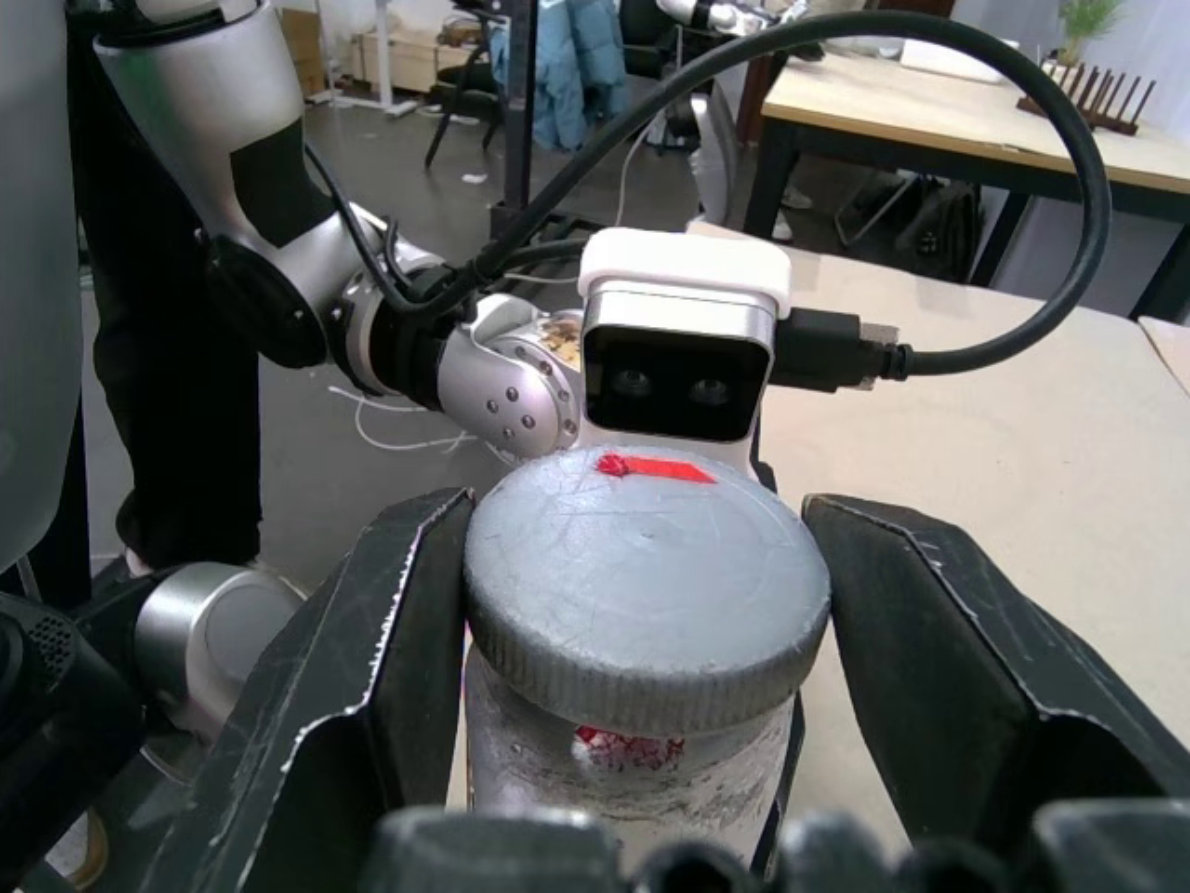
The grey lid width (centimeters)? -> 4.2 cm
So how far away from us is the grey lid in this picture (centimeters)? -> 8.3 cm
